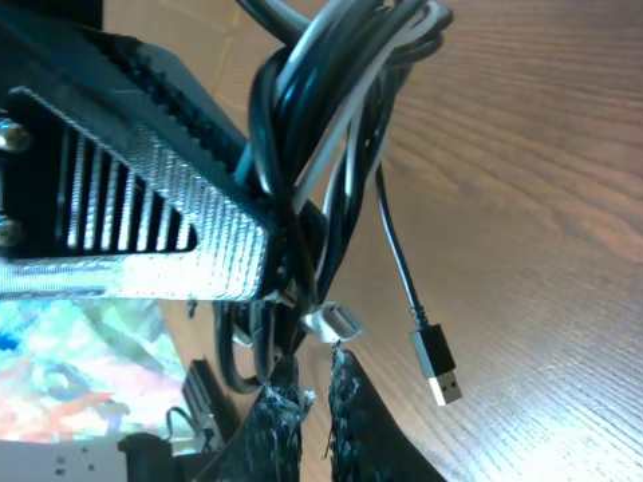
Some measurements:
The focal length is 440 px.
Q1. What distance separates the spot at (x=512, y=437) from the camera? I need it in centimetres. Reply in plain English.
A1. Estimated at 29.1 centimeters.

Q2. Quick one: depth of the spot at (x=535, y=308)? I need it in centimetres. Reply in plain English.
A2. The spot at (x=535, y=308) sits about 29.5 centimeters away.

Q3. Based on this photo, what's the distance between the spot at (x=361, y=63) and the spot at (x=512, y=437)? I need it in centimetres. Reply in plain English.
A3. Close to 28.8 centimeters.

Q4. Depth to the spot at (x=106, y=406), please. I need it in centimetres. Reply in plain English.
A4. Its depth is about 106.0 centimeters.

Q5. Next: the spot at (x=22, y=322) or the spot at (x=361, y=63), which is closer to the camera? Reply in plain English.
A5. I'd say the spot at (x=361, y=63).

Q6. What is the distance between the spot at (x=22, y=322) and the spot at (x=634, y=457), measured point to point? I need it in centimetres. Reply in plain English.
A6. approx 102.6 centimeters

